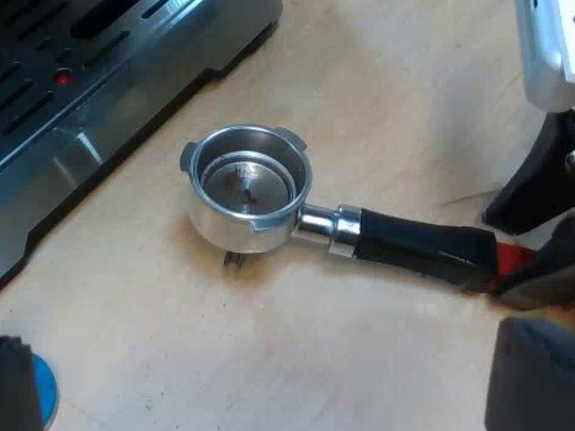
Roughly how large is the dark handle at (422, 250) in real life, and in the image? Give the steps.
Actual span ≈ 6.9 cm
Endpoints: (360, 240), (497, 263)
Span in pixels = sqrt((497 - 360)^2 + (263 - 240)^2) = 139 px
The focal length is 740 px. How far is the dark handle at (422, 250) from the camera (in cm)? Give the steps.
Distance = focal length * actual span / span in pixels = 740 * 6.9 / 139 = 36.7 cm
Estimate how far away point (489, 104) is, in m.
0.47
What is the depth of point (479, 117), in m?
0.46
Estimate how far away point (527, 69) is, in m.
0.30
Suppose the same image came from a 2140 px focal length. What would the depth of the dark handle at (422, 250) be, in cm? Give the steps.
Distance = focal length * actual span / span in pixels = 2140 * 6.9 / 139 = 106.2 cm
